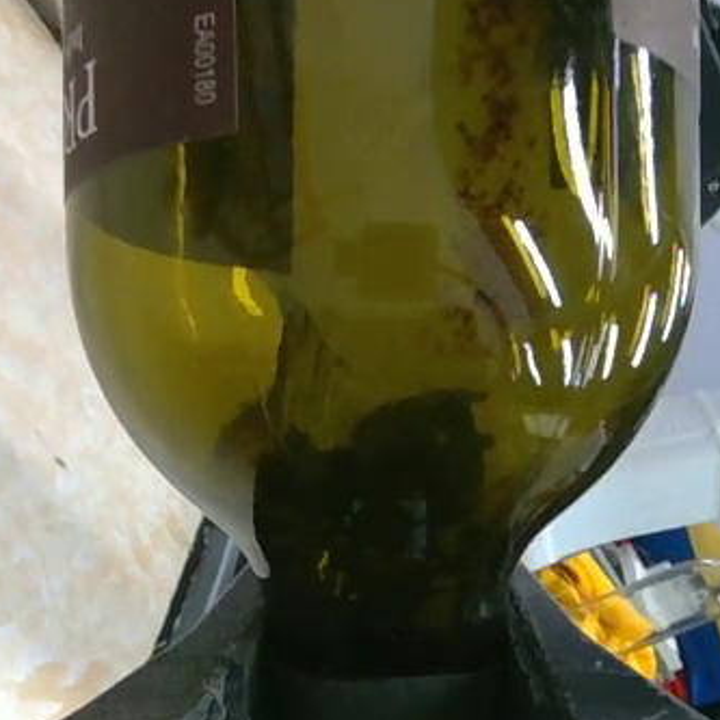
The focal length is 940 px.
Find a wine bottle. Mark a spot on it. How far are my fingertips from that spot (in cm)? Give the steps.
Where the fingertips would meet: pixel (389, 575), depth ~ 14.9 cm
Wine bottle: pixel (377, 135), depth ~ 8.2 cm
Ahead = object depth - fingertip depth = 8.2 - 14.9 = -6.7 cm
Right of the fingertips ~ -0.1 cm
Down from the fingertips ~ -4.7 cm
Total distance = sqrt(ahead**2 + right**2 + down**2) = sqrt((-6.7)**2 + (-0.1)**2 + (-4.7)**2) = 8.2 cm
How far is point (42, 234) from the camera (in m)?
0.485
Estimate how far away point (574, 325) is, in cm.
8.9
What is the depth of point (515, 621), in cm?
11.5
